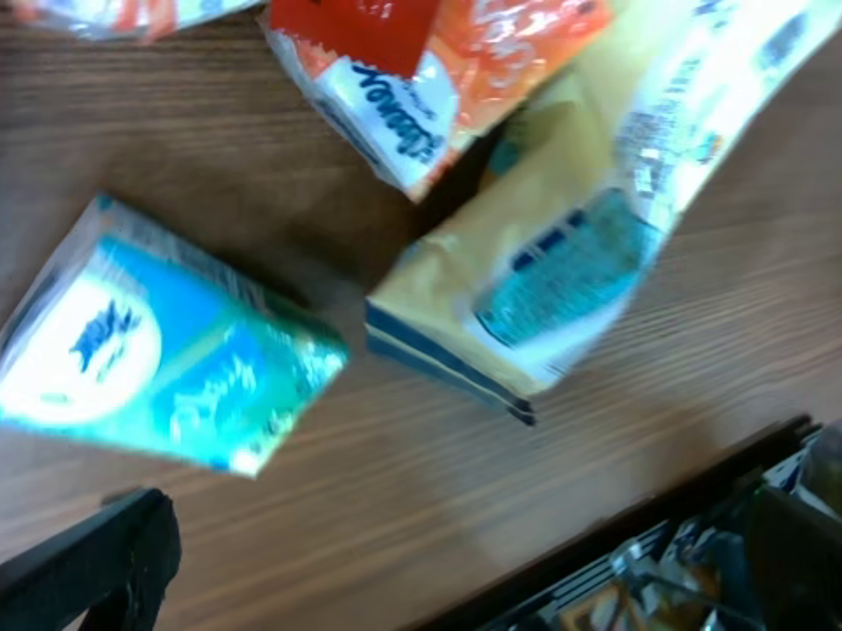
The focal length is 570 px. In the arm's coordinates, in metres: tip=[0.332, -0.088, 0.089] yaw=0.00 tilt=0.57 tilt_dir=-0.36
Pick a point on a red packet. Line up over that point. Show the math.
Red packet: pixel (374, 32)
Spot straight below the gripper: (276, 245)
Error right in the image ≈ 0.019 m
Error up in the image ≈ 0.062 m
Image right, in the arm's axes = (cos(yaw), sin(yaw)) = (cos(0.00), sin(0.00)) = (1.000, 0.000)
Image up, in the arm's axes = (-sin(yaw), cos(yaw)) = (0.000, 1.000)
Move = error right * image right + error up * image up = 0.019 * (1.000, 0.000) + 0.062 * (0.000, 1.000) = (0.019, 0.062) m
New position = tip + move = (0.332, -0.088) + (0.019, 0.062) = (0.351, -0.026) m
Length of the move = sqrt(0.019^2 + 0.062^2) = 0.065 m
Lined up before moving (within 0.02 m)? 0.065 >= 0.02, so no
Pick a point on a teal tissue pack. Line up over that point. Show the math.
Teal tissue pack: pixel (164, 361)
Spot straight below the gripper: (276, 245)
Error right in the image ≈ -0.037 m
Error up in the image ≈ -0.005 m
Image right, in the arm's axes = (cos(yaw), sin(yaw)) = (cos(0.00), sin(0.00)) = (1.000, 0.000)
Image up, in the arm's axes = (-sin(yaw), cos(yaw)) = (0.000, 1.000)
Move = error right * image right + error up * image up = -0.037 * (1.000, 0.000) + (-0.005) * (0.000, 1.000) = (-0.037, -0.005) m
New position = tip + move = (0.332, -0.088) + (-0.037, -0.005) = (0.295, -0.093) m
Length of the move = sqrt((-0.037)^2 + (-0.005)^2) = 0.037 m
Lined up before moving (within 0.02 m)? 0.037 >= 0.02, so no
